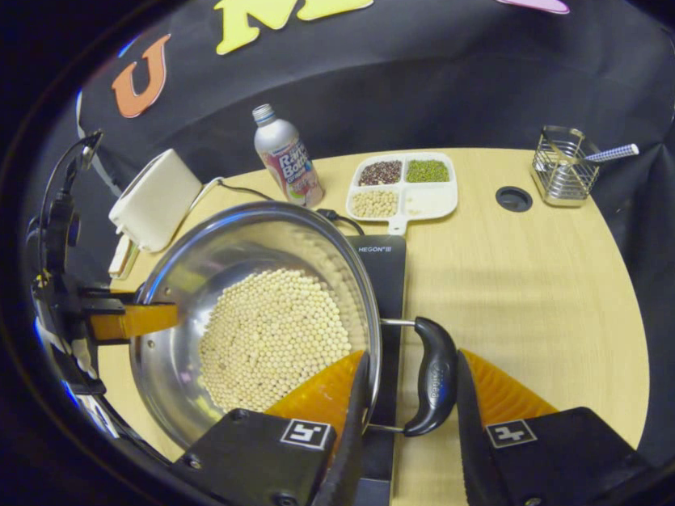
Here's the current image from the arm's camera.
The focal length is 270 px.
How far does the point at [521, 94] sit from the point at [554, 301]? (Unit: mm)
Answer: 464 mm
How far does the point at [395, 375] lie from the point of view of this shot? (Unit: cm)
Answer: 18.8 cm
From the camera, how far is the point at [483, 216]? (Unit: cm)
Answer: 29.5 cm
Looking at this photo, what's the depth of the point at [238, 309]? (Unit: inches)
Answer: 10.0 in
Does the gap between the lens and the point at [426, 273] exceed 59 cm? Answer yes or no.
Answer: no
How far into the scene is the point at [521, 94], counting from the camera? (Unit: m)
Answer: 0.334 m
